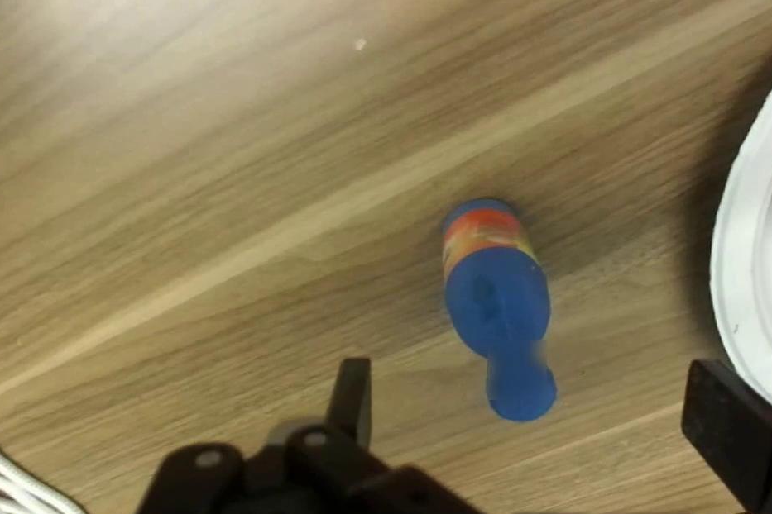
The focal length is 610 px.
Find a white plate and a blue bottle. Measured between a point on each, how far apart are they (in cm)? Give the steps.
White plate: at (736, 269), depth ≈ 23.2 cm
Blue bottle: at (496, 295), depth ≈ 17.6 cm
Offset across the image ≈ 10.0 cm
Depth offset = 23.2 - 17.6 = 5.6 cm
Straight-line distance = sqrt(offset across the image^2 + depth offset^2) = sqrt(10.0^2 + 5.6^2) = 11.5 cm
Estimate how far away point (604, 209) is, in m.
0.243
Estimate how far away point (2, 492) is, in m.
0.315
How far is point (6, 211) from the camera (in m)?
0.245
